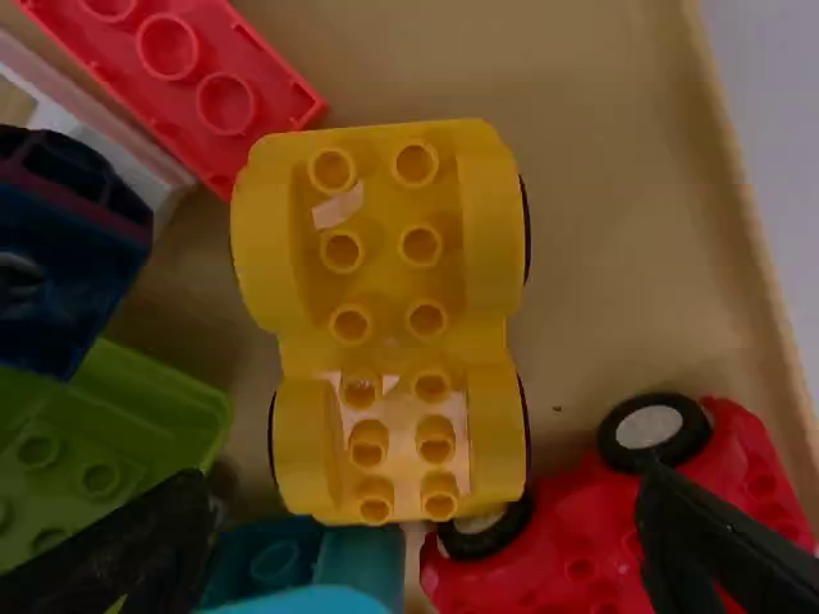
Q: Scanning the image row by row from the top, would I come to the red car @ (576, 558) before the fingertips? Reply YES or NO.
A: NO
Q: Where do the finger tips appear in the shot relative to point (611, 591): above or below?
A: above
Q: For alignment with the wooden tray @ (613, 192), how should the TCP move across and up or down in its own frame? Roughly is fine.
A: 5 cm right, 4 cm up
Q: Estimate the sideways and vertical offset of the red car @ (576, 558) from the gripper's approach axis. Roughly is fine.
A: 4 cm right, 4 cm down
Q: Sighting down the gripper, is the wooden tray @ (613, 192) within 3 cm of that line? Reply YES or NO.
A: NO
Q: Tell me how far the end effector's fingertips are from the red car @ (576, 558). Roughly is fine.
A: 5 cm
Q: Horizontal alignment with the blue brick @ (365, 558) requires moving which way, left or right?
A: left
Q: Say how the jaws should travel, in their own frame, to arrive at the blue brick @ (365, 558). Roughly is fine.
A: 1 cm left, 4 cm down, 2 cm forward
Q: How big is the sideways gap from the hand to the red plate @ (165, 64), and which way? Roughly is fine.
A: 5 cm left
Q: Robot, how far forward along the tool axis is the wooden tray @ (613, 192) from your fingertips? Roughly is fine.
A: 6 cm
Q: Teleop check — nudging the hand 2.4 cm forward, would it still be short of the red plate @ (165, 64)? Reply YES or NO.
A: YES
